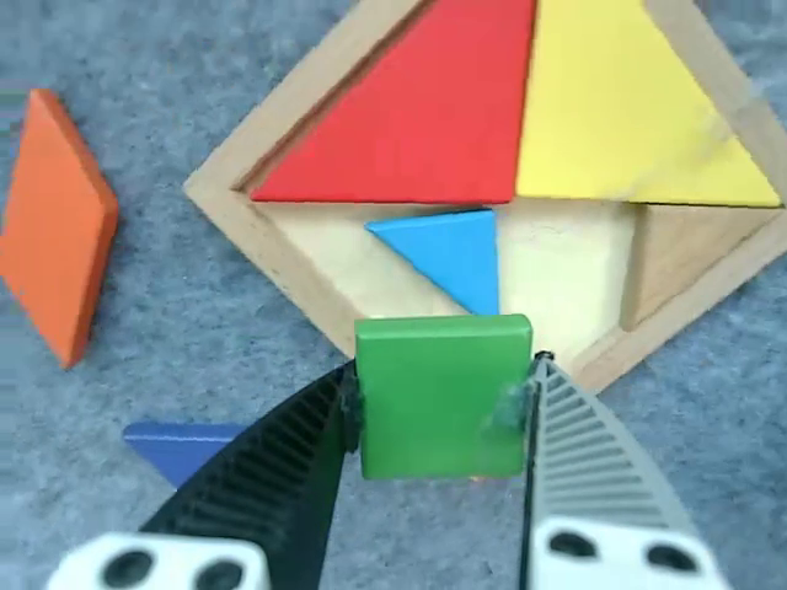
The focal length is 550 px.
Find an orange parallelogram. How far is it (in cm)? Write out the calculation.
Location: (55, 240)
Edge pixels: (59, 98), (59, 359)
Size in the image = 359 - 98 = 261 px
True size ~ 7.0 cm
Depth = focal length * true size / size in the image = 550 * 7.0 / 261 = 14.8 cm
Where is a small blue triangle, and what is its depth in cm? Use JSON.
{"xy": [455, 251], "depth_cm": 14.4}
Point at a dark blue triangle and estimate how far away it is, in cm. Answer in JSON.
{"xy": [185, 444], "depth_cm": 16.3}
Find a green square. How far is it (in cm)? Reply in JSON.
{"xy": [442, 392], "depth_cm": 11.6}
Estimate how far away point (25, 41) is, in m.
0.144
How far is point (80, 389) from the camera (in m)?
0.169
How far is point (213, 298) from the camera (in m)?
0.160
